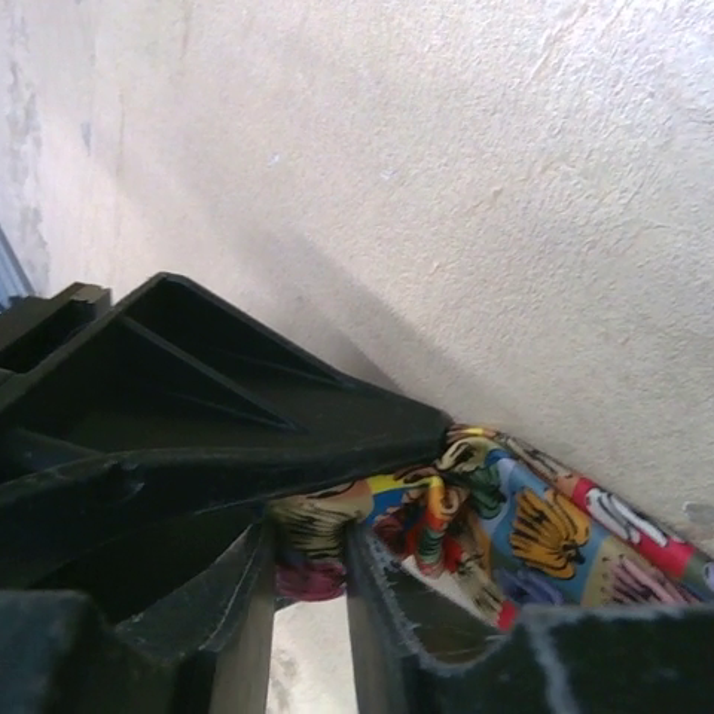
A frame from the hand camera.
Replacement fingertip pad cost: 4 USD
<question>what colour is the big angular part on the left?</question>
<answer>Black</answer>
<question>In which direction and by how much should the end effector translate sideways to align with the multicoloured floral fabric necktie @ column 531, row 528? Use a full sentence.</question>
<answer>Taken left-right from the claw, the multicoloured floral fabric necktie @ column 531, row 528 is located 4.7 cm right.</answer>
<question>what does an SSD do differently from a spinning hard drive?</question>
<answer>An SSD stores data in flash memory with no moving parts, so it's usually faster.</answer>
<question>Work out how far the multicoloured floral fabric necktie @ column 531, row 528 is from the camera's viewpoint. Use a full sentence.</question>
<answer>The image puts the multicoloured floral fabric necktie @ column 531, row 528 at a depth of 13.5 cm.</answer>
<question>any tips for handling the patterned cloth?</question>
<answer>Grip gently and avoid snagging it.</answer>
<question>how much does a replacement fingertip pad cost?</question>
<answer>A replacement fingertip pad costs 4 USD.</answer>
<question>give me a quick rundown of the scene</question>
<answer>A close-up wrist view shows dark gripper parts near a brightly patterned, bunched-up piece of fabric. Behind them is a pale, rough-textured surface with some worn patches and a soft shadow.</answer>
